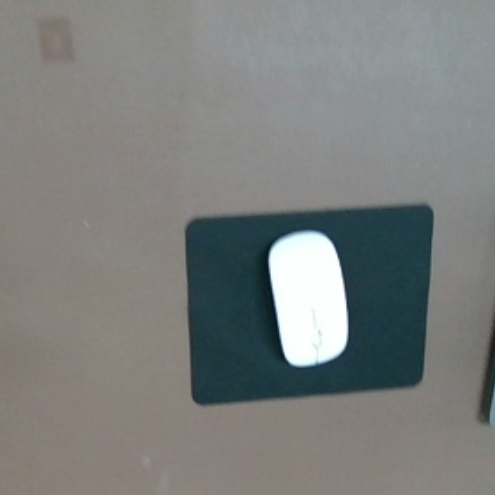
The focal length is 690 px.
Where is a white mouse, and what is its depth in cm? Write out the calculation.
Pixel: (306, 276)
Edges: (298, 233), (321, 363)
Size in the image = √((321 - 298)² + (363 - 233)²) = 132 px
True size ≈ 11.0 cm
Distance from the camera = focal length × true size / size in the image = 690 × 11.0 / 132 = 57.5 cm
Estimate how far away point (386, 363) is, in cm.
59.4
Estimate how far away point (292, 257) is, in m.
0.541
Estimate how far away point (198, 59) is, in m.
0.505
